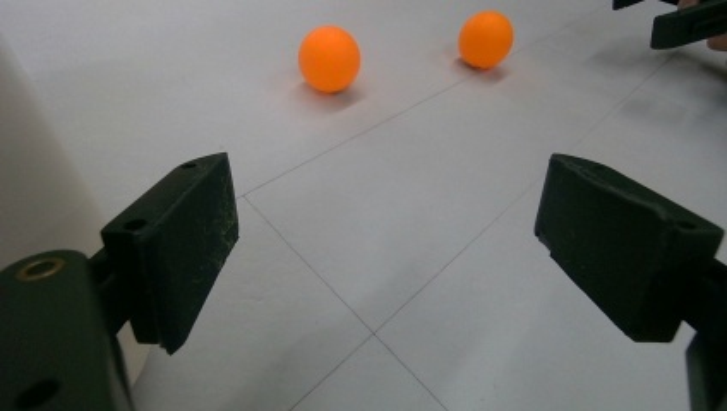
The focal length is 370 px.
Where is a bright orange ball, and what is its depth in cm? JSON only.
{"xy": [330, 55], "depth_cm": 22.3}
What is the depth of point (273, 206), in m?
0.180
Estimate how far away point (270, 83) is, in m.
0.250
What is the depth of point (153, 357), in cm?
13.0
